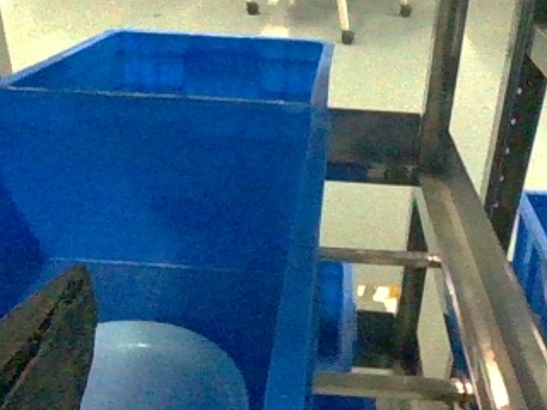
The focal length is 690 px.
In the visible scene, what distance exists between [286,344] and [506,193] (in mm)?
746

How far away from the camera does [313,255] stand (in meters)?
0.375

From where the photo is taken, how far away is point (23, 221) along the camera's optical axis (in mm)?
633

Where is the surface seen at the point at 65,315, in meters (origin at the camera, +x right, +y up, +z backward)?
(-0.026, -0.014, -0.090)

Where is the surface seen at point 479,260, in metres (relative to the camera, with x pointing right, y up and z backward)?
(0.210, -0.057, -0.698)

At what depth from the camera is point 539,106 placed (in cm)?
92.1

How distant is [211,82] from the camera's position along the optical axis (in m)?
1.028

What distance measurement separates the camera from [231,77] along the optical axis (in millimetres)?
1024

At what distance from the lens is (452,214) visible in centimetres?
80.2

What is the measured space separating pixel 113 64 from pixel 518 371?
70.0 cm

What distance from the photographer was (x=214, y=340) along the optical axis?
0.555 metres

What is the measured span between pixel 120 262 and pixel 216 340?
14.1cm

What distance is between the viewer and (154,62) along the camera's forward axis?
102.1cm

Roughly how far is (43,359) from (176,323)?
1.633ft

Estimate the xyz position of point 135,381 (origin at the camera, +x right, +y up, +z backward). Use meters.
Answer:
(-0.098, -0.126, -0.512)

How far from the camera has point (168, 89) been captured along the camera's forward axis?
3.393 ft
